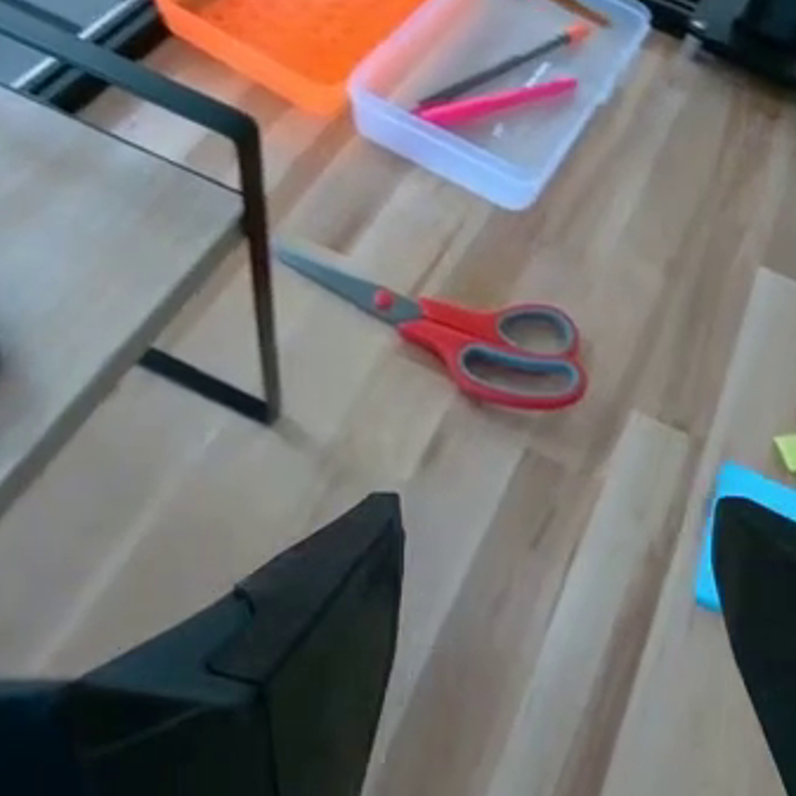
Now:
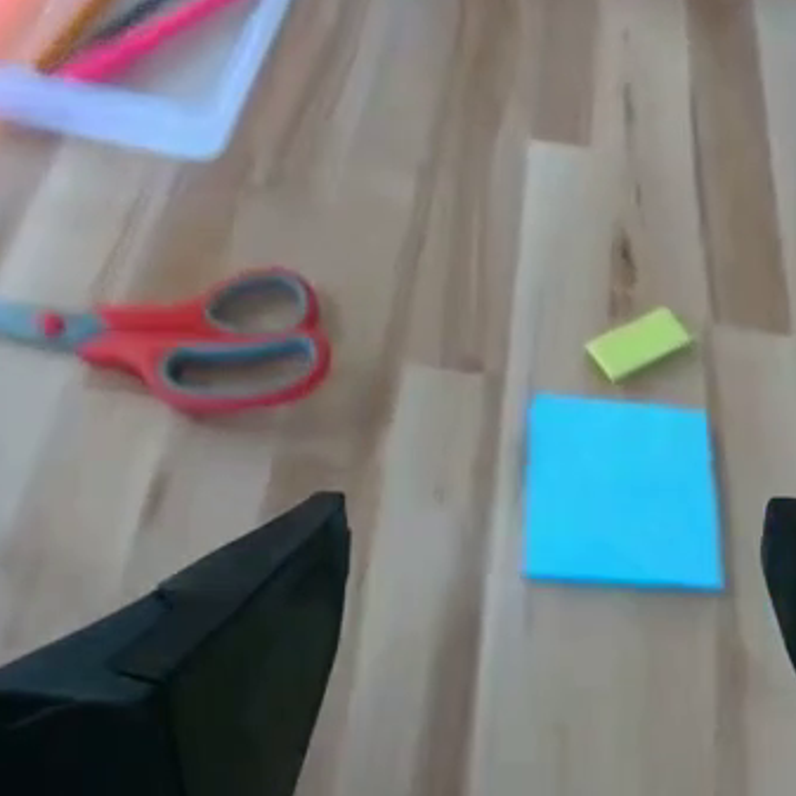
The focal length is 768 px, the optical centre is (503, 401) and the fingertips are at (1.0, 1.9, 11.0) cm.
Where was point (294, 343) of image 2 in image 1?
[557, 367]
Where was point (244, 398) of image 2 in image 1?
[514, 397]
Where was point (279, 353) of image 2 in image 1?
[547, 372]
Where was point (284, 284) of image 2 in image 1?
[557, 321]
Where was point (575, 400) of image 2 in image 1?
[757, 476]
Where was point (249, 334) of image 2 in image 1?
[524, 350]
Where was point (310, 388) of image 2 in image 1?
[564, 405]
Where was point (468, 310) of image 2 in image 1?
[687, 383]
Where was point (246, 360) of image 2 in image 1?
[521, 369]
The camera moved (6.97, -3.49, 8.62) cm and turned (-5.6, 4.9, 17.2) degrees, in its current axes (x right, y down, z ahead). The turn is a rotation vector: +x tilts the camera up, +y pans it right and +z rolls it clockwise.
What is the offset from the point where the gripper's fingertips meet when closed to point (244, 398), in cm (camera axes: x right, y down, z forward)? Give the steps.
Same point in image 1: (514, 397)
Lens distortion: small
With the camera's turn undone = (514, 397) rotated by (5.6, -4.9, -17.2) degrees = (436, 329)
Parallax in x = 436 − 244 = 192 px
Pixels from centre = 436 − 503 = -67 px
Depth = (focal length × move right − pixels from centre × move ahead) / parallax = (768 × 6.97 − (-67) × 8.62) / 192 = (5352.96 − (-577.54)) / 192 = 5930.5 / 192 = 30.9 cm
Right of the camera = (x − centre x) × depth / focal length = (244 − 503) × 30.9 / 768 = -10.4 cm
Down from the camera = (y − centre y) × depth / focal length = (398 − 401) × 30.9 / 768 = -0.1 cm
From the fingertips = (right, down, depth) − fingertips = (-10.4, -0.1, 30.9) − (1.0, 1.9, 11.0) = (-11.4, -2.0, 19.9) cm
Between the fingers? no
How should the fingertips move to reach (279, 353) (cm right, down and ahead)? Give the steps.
Same point in image 1: (547, 372)
Lens distortion: small
With the camera's turn undone = (547, 372) rotated by (5.6, -4.9, -17.2) degrees = (460, 295)
Parallax in x = 460 − 279 = 181 px
Pixels from centre = 460 − 503 = -43 px
Depth = (focal length × move right − pixels from centre × move ahead) / parallax = (768 × 6.97 − (-43) × 8.62) / 181 = (5352.96 − (-370.66)) / 181 = 5723.62 / 181 = 31.6 cm
Right of the camera = (x − centre x) × depth / focal length = (279 − 503) × 31.6 / 768 = -9.2 cm
Down from the camera = (y − centre y) × depth / focal length = (353 − 401) × 31.6 / 768 = -2.0 cm
From the fingertips = (right, down, depth) − fingertips = (-9.2, -2.0, 31.6) − (1.0, 1.9, 11.0) = (-10.2, -3.9, 20.6) cm
Between the fingers? no
